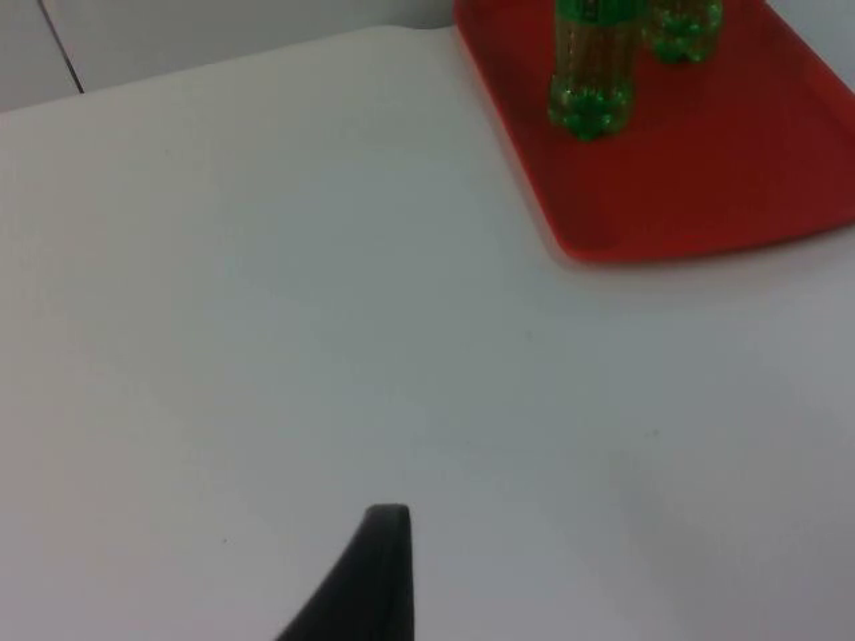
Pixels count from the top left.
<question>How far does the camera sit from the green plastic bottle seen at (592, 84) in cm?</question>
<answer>approximately 58.5 cm</answer>
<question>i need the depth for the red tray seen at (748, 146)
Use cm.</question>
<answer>approximately 60.3 cm</answer>
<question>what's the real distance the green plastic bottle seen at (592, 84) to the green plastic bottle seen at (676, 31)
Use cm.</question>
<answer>approximately 12.4 cm</answer>
